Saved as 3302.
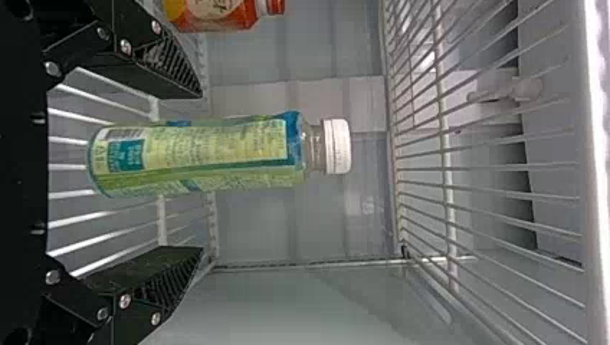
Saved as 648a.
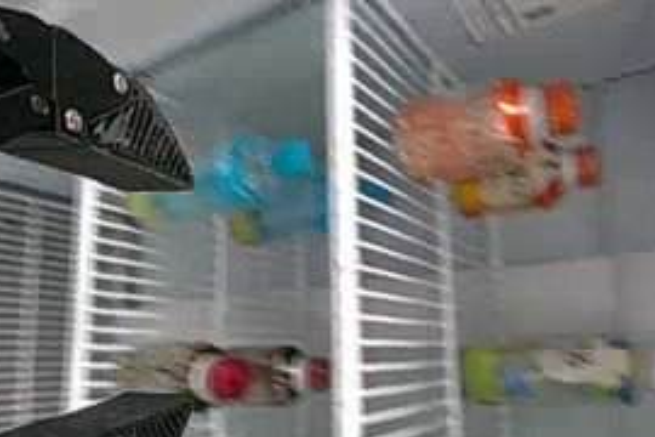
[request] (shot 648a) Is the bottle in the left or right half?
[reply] Right.
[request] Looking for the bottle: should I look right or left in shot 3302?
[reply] Left.
